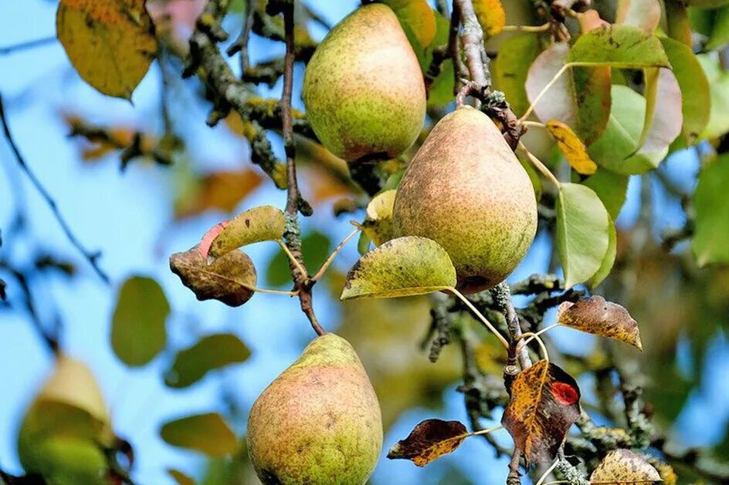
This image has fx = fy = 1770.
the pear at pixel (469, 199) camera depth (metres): 0.803
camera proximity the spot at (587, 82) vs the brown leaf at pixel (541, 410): brown leaf at pixel (541, 410)
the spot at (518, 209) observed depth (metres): 0.813
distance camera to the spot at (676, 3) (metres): 1.129
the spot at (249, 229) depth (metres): 0.853
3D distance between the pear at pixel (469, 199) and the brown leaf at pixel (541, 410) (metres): 0.100
